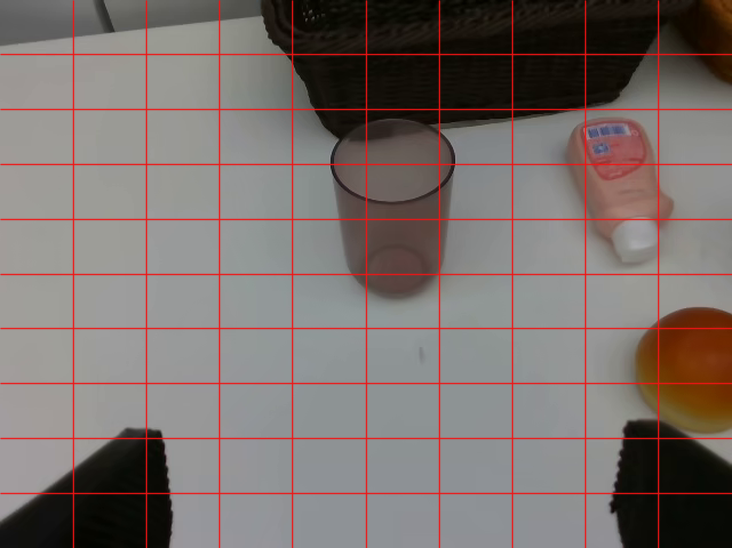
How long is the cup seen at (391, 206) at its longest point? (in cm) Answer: 10.8 centimeters
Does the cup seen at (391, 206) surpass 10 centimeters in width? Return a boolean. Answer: false
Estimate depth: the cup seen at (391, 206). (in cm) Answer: 35.7 centimeters
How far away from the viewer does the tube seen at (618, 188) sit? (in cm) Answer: 44.2 centimeters
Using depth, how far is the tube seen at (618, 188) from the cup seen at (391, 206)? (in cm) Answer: 16.9 centimeters
